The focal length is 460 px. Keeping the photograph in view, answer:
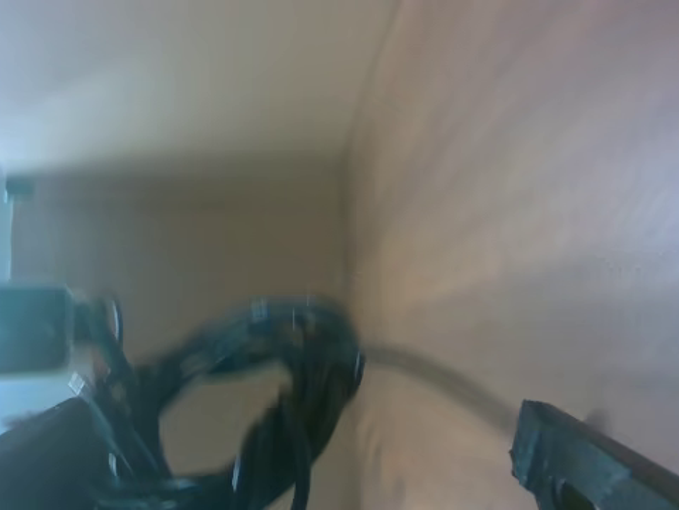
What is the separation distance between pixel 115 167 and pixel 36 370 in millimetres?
927

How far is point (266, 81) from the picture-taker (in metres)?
0.744

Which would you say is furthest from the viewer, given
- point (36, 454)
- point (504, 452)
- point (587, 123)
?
point (504, 452)

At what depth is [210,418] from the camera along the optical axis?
912mm

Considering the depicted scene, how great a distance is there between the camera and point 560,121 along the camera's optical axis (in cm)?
29.6

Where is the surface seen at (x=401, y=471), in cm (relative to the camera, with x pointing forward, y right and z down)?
(63.4, 8.3, 29.6)

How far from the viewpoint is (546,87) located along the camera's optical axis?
0.309 m

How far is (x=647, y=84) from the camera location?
23.2 centimetres

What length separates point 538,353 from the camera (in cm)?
32.3

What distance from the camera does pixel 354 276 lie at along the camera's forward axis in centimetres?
91.4

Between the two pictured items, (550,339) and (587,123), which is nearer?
(587,123)

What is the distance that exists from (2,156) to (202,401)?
0.680 m

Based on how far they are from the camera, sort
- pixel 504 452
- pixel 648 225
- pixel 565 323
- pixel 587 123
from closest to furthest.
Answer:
pixel 648 225 < pixel 587 123 < pixel 565 323 < pixel 504 452

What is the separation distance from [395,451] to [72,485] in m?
0.640

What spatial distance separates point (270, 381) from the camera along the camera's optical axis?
940mm

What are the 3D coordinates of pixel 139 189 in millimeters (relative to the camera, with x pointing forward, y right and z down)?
(1002, -451, -148)

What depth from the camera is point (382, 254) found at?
2.333ft

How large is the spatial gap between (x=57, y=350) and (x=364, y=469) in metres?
0.772

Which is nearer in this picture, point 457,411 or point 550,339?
point 550,339

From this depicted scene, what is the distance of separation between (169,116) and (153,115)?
28 millimetres

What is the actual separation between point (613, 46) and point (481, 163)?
0.152m

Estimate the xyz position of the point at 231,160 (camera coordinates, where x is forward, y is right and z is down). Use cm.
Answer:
(100.5, -24.2, -20.9)

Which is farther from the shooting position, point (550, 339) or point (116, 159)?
point (116, 159)
